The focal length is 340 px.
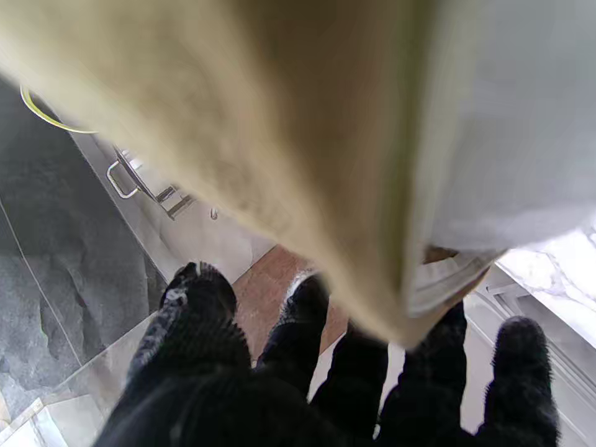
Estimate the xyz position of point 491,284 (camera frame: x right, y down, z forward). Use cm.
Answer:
(25.0, 7.9, 41.3)

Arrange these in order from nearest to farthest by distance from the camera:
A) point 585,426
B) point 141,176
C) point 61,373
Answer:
point 585,426 → point 61,373 → point 141,176

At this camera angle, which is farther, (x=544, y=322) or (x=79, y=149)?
(x=79, y=149)

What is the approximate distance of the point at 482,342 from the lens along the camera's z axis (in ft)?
1.32

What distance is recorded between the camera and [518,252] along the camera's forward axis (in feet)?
0.99

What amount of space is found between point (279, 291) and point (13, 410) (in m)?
0.44

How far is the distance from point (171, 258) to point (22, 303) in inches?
10.46

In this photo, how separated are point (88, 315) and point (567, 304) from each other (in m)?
0.63

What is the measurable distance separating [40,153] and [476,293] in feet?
2.62

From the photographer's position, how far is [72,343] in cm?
53.3

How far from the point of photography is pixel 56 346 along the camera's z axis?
53.8 centimetres

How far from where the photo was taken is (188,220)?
1.838 feet

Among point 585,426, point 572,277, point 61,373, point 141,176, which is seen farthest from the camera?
point 141,176

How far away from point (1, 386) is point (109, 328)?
7.72 inches

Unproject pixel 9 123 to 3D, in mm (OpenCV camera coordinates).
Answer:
(-563, -194, 722)

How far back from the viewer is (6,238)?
0.64 meters

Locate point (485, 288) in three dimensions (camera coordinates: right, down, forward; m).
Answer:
(0.244, 0.085, 0.415)

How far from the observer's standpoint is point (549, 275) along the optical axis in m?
0.28

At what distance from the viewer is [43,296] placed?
1.895 ft

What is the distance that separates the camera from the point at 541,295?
0.34m

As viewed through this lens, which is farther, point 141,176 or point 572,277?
point 141,176

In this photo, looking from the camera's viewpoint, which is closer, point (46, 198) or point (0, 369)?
point (0, 369)

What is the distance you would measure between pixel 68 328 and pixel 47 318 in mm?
47
